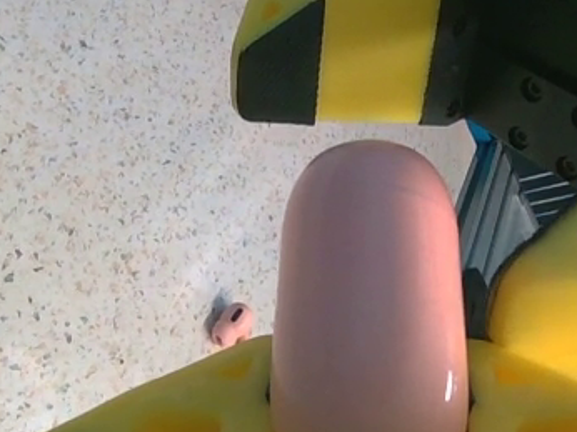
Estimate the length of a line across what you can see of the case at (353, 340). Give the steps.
Real size ≈ 2.0 cm
Edges: (272, 340), (466, 340)
Size in the image = 466 − 272 = 194 px
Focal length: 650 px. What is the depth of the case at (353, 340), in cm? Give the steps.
Depth = focal length × real size ÷ size in the image = 650 × 2.0 ÷ 194 = 6.7 cm
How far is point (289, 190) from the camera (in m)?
0.40
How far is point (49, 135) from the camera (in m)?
0.27
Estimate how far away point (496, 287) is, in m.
0.08
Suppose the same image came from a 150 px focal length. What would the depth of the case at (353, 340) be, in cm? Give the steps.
Depth = focal length × real size ÷ size in the image = 150 × 2.0 ÷ 194 = 1.5 cm
